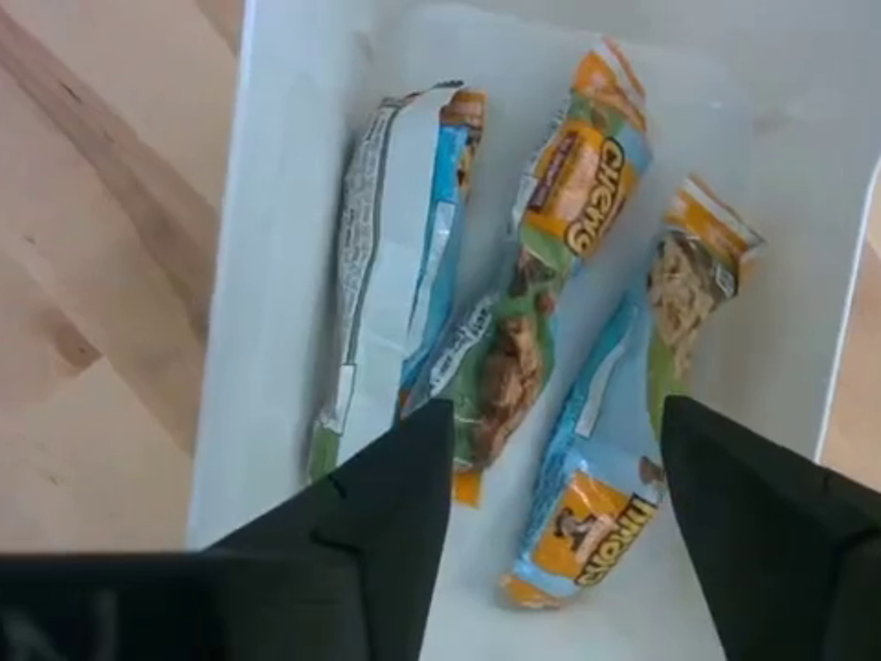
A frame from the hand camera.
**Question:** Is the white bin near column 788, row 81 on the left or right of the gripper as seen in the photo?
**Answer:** Right

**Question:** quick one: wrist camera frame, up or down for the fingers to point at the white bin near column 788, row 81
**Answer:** Up

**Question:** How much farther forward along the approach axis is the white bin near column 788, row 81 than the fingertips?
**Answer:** 95 mm

